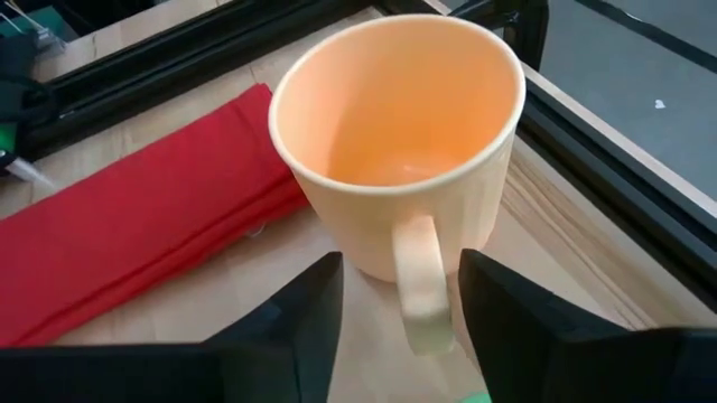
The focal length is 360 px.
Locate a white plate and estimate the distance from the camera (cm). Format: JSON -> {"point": null, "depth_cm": null}
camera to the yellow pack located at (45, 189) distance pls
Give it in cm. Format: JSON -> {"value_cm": null}
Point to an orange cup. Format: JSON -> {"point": [391, 146]}
